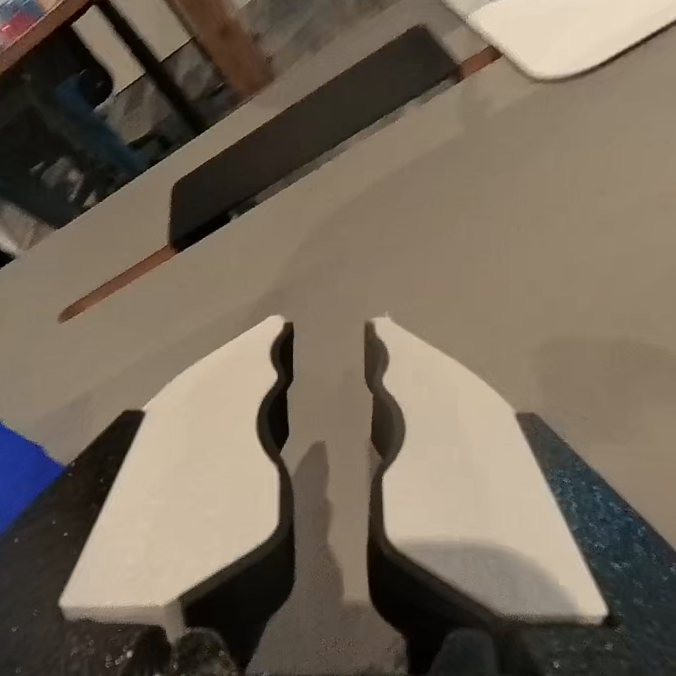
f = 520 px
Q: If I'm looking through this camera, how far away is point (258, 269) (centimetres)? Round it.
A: approx. 34 centimetres
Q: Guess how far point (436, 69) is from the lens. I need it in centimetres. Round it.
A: approx. 38 centimetres
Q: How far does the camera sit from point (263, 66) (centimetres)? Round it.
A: approx. 236 centimetres
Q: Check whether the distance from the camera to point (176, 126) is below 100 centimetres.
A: no
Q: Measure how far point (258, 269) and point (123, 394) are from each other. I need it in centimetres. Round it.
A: approx. 12 centimetres
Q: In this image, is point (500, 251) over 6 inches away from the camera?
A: yes
